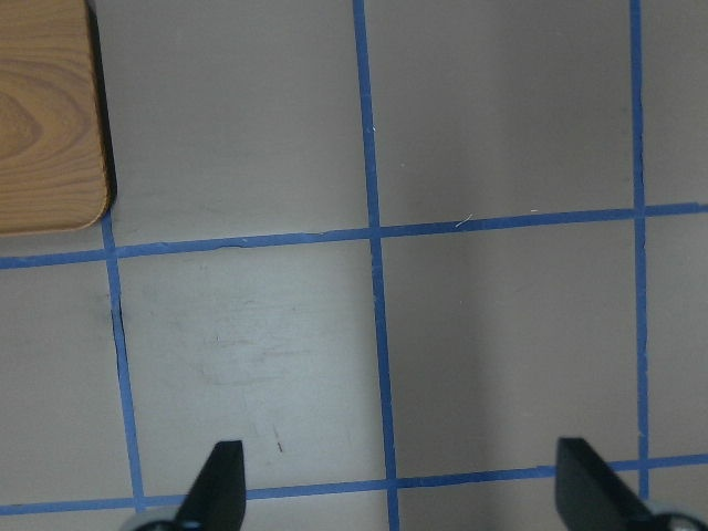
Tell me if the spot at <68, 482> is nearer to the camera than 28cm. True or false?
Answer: false
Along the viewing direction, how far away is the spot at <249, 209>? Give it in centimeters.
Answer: 46cm
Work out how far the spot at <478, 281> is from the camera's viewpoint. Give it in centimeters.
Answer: 47cm
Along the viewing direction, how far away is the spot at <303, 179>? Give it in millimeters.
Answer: 458mm
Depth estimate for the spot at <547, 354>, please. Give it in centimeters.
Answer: 47cm
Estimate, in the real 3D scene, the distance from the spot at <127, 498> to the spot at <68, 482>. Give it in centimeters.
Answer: 6cm
